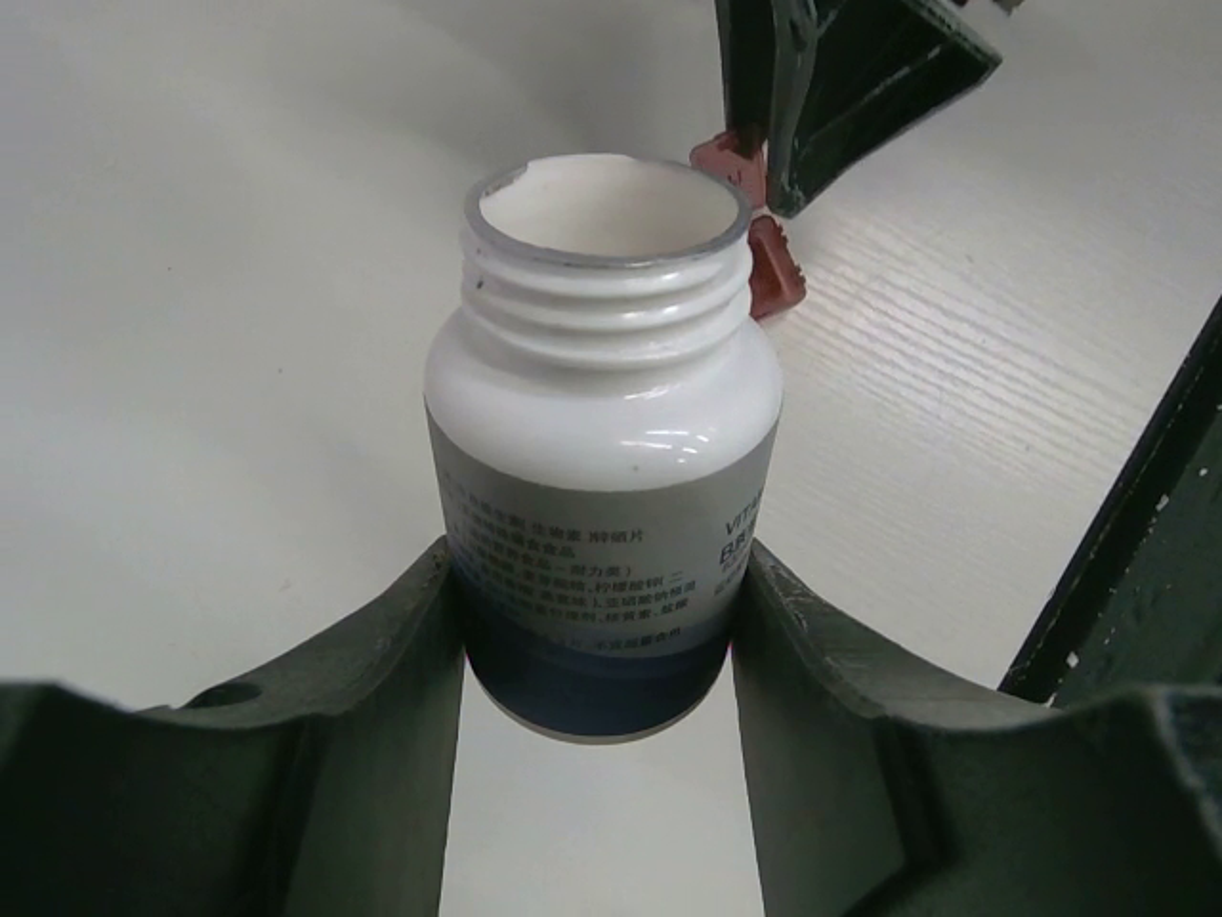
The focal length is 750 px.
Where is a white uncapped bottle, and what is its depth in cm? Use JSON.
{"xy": [602, 423], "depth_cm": 9.0}
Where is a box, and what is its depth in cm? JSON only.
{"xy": [774, 268], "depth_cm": 30.0}
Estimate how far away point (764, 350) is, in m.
0.11
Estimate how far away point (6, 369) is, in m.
0.34
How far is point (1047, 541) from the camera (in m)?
0.32
